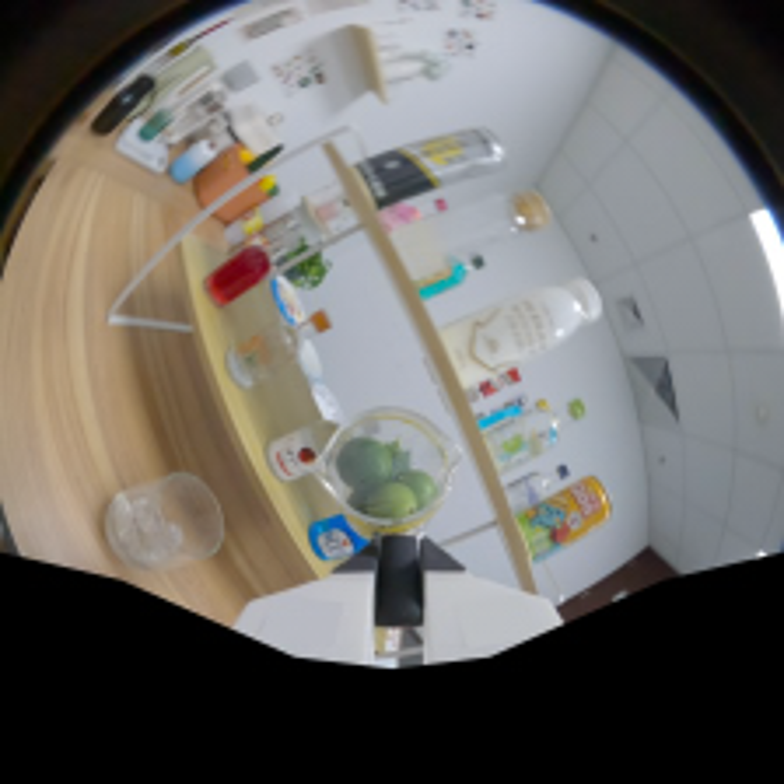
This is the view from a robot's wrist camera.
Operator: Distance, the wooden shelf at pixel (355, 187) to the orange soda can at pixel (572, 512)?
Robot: roughly 323 mm
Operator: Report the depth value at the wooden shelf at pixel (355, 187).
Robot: roughly 194 mm
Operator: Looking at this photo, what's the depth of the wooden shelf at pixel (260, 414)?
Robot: roughly 266 mm
